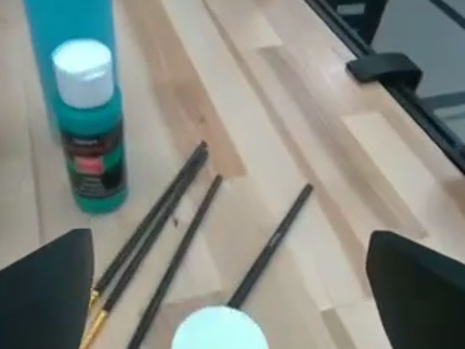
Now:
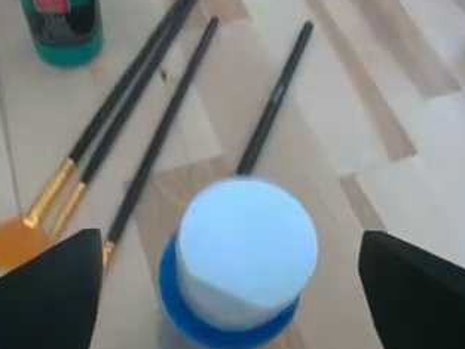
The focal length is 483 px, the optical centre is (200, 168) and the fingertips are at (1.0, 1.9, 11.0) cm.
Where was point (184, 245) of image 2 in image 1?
out of view
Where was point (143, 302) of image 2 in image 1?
out of view
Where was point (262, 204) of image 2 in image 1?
[231, 322]
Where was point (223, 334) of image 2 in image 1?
out of view
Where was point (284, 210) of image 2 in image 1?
[248, 328]
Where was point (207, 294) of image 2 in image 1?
out of view
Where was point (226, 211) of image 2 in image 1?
[208, 329]
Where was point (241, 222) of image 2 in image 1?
[217, 336]
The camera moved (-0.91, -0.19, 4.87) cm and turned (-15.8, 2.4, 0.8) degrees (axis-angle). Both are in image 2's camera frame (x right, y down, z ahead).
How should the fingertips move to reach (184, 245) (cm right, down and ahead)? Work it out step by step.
Same point in image 1: out of view, so can't triangulate
Depth ~ 9.1 cm
Right of the camera = (x - centre x) * depth / focal length = (184 - 200) * 9.1 / 483 = -0.3 cm
Down from the camera = (y - centre y) * depth / focal length = (245 - 168) * 9.1 / 483 = 1.5 cm
Offset = (right, down, depth) - fingertips = (-0.3, 1.5, 9.1) - (1.0, 1.9, 11.0) = (-1.3, -0.4, -1.9) cm
If I closed now, would that point be between the fingertips? maybe
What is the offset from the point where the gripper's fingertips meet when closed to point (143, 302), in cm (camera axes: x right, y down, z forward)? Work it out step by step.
Same point in image 1: out of view, so can't triangulate
Depth ~ 18.2 cm
Right of the camera = (x - centre x) * depth / focal length = (143 - 200) * 18.2 / 483 = -2.1 cm
Down from the camera = (y - centre y) * depth / focal length = (302 - 168) * 18.2 / 483 = 5.0 cm
Offset = (right, down, depth) - fingertips = (-2.1, 5.0, 18.2) - (1.0, 1.9, 11.0) = (-3.1, 3.1, 7.2) cm
If I closed now, would that point be between the fingertips? no
